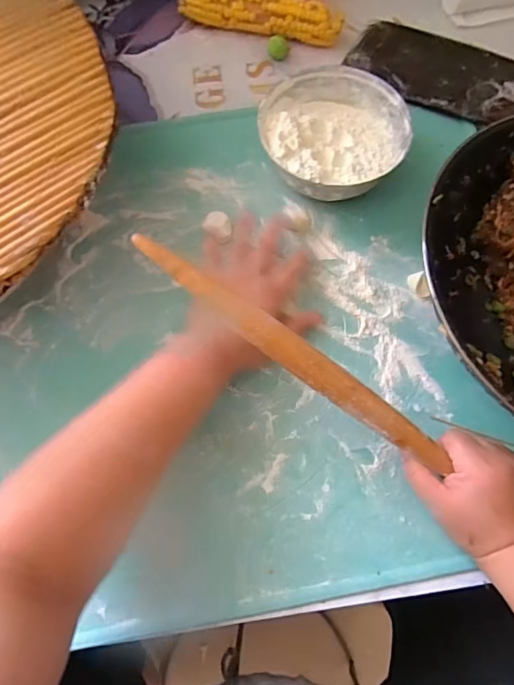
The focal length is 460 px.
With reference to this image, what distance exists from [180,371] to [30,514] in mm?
129

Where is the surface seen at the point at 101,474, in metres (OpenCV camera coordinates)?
(-0.095, 0.080, 0.282)

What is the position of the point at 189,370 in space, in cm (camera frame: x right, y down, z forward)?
(-4.9, 2.0, 33.6)

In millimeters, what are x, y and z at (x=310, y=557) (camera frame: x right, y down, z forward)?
(44, 176, 379)

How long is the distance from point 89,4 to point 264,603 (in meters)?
0.696

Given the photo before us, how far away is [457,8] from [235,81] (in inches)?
11.20

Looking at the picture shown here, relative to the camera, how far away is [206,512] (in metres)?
0.391

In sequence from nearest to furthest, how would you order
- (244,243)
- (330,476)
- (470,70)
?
(330,476) < (244,243) < (470,70)

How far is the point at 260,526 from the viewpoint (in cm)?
38.5

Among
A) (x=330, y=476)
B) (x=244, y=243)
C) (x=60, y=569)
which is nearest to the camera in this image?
(x=60, y=569)

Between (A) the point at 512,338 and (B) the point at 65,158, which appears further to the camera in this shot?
(A) the point at 512,338

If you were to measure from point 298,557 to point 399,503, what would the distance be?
96 mm

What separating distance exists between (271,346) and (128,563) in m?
0.215

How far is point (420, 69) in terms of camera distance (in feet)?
1.751

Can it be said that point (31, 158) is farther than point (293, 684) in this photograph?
No

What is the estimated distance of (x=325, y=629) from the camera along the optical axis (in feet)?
2.714

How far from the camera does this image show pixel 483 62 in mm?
536

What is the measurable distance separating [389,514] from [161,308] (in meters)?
0.273

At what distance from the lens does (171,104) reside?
52.7cm

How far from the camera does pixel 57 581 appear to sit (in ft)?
0.817

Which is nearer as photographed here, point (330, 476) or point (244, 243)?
point (330, 476)

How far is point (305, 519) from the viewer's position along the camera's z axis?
1.268ft

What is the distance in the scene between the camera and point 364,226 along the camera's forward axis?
47.4 cm
